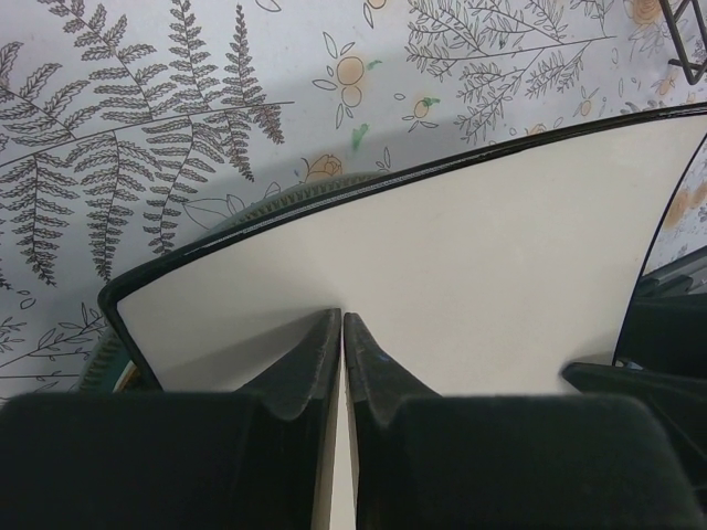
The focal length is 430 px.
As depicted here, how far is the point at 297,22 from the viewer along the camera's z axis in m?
0.159

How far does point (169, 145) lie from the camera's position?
15.3 cm

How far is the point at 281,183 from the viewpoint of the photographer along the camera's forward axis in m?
0.182

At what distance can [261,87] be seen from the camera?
0.530ft

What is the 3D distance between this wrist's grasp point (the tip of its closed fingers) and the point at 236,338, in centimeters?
3.5

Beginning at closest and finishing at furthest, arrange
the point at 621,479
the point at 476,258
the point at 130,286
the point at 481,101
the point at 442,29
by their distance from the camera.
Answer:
the point at 621,479, the point at 130,286, the point at 476,258, the point at 442,29, the point at 481,101

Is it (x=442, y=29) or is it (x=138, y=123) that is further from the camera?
(x=442, y=29)

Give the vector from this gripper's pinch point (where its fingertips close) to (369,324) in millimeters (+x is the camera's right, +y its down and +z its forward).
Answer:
(10, 2, 10)

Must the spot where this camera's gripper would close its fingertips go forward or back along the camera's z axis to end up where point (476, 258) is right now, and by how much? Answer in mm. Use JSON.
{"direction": "forward", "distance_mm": 19}

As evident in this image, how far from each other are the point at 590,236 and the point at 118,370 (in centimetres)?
19.3

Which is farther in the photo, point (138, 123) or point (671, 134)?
point (671, 134)

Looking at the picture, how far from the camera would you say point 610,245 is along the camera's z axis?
199 millimetres

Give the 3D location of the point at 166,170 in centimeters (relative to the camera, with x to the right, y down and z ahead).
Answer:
(-6.5, -3.6, 15.6)

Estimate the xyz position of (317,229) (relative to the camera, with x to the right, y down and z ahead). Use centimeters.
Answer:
(-0.8, -1.2, 13.5)

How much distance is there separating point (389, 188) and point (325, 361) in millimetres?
67

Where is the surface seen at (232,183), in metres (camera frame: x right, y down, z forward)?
(-0.044, -0.034, 0.171)

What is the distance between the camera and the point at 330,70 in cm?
17.3

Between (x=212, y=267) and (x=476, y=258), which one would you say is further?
(x=476, y=258)

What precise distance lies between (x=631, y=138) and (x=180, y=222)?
0.183 metres

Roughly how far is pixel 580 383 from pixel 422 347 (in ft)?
0.355

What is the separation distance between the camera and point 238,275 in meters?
0.128

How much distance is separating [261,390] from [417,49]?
168mm

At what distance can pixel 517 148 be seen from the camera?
155 millimetres

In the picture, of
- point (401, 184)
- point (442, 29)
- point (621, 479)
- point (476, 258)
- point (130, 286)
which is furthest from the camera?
point (442, 29)

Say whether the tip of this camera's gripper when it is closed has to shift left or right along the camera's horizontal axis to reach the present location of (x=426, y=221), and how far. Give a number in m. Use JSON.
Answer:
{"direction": "right", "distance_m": 0.030}

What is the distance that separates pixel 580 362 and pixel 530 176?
0.400ft

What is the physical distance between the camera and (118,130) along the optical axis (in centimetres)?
14.3
